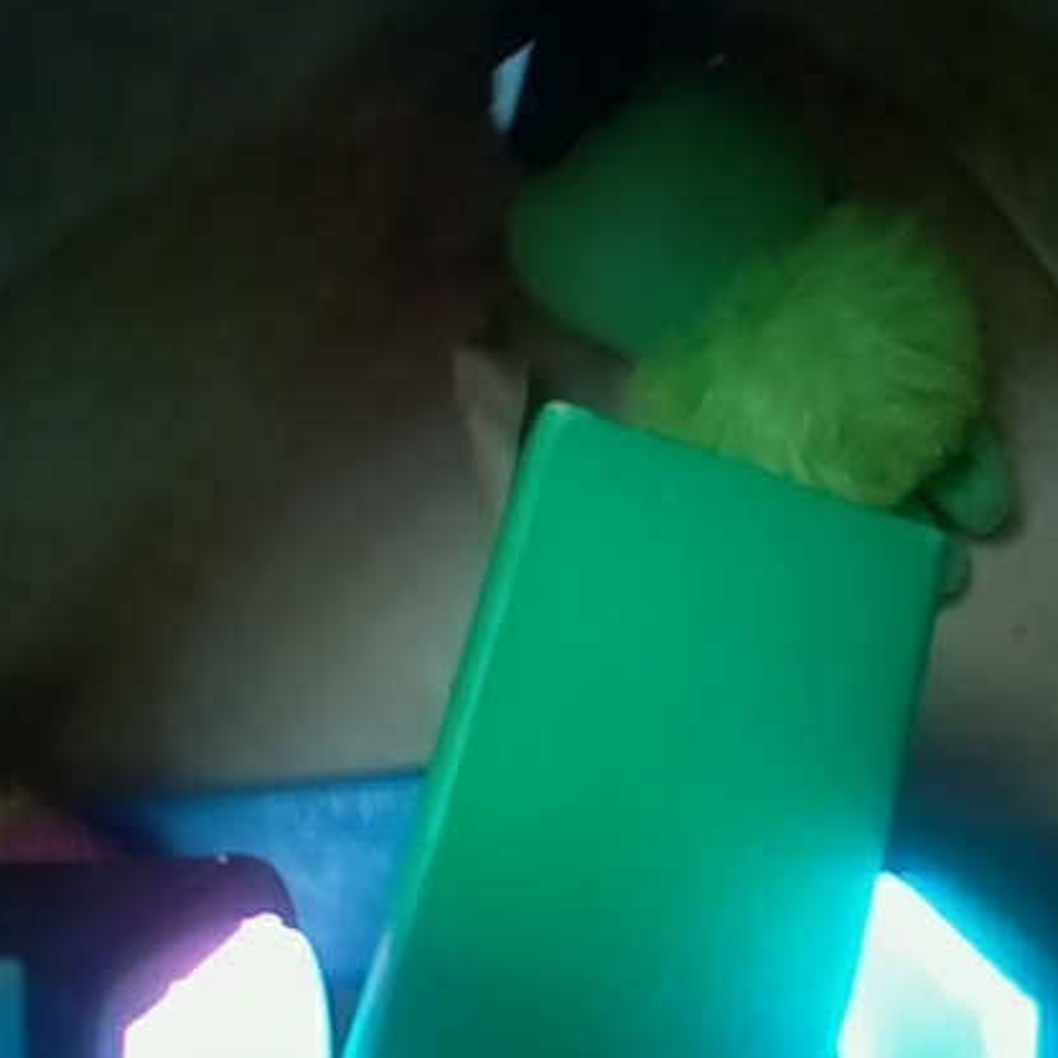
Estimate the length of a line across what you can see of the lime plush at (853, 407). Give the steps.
True size ≈ 3.6 cm
Opposite edges: (734, 274), (923, 485)
Apparent size = sqrt((923 - 734)^2 + (485 - 274)^2) = 283 px
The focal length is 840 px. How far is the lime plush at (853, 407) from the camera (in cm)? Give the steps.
Depth = focal length * true size / apparent size = 840 * 3.6 / 283 = 10.7 cm
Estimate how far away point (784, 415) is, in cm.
10.4
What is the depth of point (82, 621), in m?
0.141
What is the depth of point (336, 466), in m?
0.146
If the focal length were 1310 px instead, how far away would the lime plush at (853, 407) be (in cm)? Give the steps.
Depth = focal length * true size / apparent size = 1310 * 3.6 / 283 = 16.7 cm
